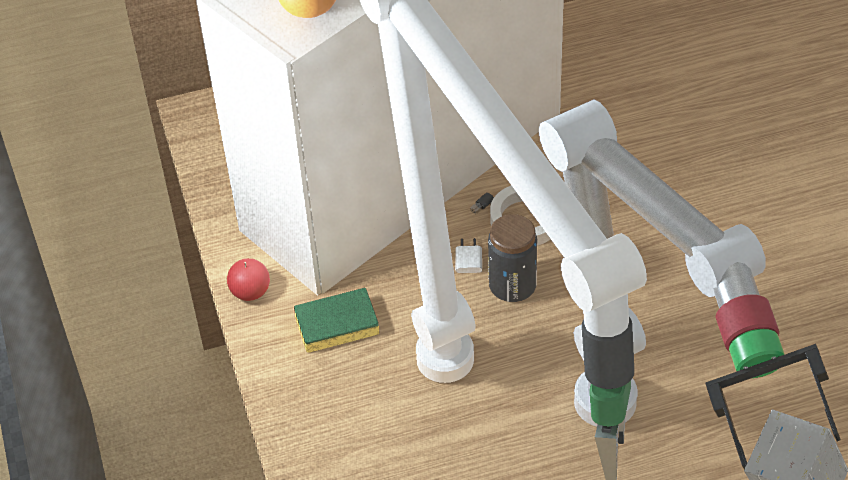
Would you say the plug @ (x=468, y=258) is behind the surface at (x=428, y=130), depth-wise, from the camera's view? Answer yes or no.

Yes.

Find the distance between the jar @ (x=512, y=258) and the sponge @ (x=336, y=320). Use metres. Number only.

0.27

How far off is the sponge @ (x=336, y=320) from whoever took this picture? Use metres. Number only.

2.51

